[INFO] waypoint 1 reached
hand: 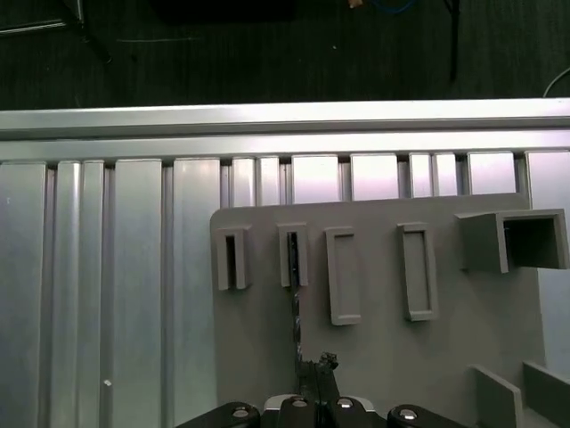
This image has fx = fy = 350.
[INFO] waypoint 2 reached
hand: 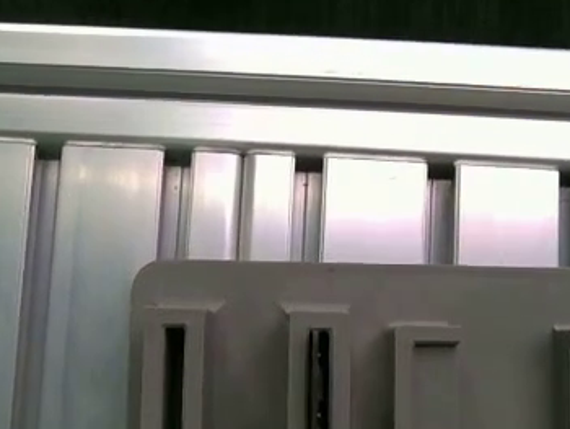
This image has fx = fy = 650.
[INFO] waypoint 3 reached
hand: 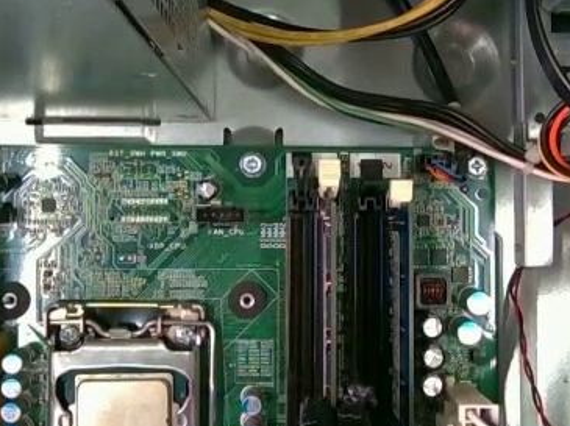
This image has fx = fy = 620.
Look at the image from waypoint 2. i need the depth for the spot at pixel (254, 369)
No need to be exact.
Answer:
0.18 meters
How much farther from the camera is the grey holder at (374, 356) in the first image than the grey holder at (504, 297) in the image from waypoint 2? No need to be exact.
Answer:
0.04 meters
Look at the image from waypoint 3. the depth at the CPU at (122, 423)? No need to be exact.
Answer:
0.19 meters
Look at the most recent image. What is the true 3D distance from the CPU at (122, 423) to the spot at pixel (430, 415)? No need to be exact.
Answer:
0.09 meters
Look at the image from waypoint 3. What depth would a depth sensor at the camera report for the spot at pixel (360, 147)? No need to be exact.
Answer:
0.20 meters
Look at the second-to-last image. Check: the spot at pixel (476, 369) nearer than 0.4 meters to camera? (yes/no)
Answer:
yes
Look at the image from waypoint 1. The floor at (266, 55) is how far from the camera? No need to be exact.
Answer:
1.03 meters
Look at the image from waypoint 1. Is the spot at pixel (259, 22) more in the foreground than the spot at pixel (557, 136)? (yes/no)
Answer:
no
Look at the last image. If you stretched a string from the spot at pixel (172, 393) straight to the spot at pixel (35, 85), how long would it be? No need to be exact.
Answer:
0.10 meters
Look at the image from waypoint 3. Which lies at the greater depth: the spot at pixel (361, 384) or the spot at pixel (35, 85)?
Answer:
the spot at pixel (361, 384)
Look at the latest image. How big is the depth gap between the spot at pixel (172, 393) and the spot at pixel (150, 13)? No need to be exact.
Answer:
0.09 meters
